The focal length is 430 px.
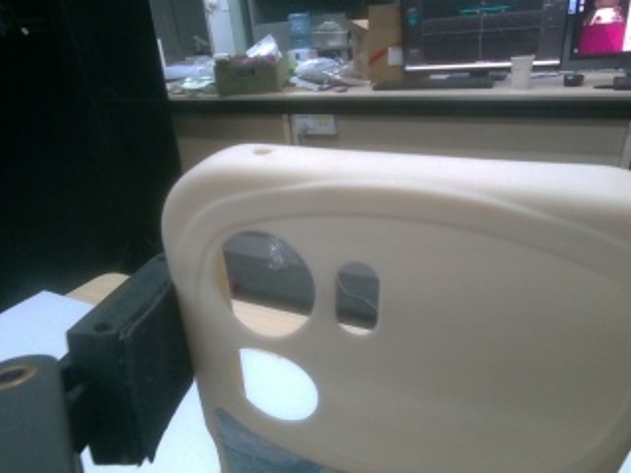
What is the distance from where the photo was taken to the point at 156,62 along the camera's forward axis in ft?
4.291

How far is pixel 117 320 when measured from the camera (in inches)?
2.80

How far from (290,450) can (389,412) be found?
0.024 metres

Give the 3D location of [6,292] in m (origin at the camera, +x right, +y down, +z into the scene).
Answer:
(-0.884, 0.161, 1.273)

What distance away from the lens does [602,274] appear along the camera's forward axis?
5.7 cm

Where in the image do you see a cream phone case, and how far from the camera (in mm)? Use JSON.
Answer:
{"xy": [444, 316], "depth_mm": 66}

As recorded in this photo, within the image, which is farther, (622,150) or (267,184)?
(622,150)

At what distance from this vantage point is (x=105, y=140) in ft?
4.671

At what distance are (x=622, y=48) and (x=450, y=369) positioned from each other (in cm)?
194.0

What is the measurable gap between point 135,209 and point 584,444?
5.361 feet

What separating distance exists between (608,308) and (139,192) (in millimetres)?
1618

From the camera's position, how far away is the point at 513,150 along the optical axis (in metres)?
1.406

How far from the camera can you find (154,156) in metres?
1.444

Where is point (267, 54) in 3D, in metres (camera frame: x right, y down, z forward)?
(-0.205, -0.782, 1.848)

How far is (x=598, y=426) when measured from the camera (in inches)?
2.59

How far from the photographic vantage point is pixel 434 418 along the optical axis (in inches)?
2.89

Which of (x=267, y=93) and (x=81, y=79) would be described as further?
(x=267, y=93)

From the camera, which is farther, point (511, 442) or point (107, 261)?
point (107, 261)
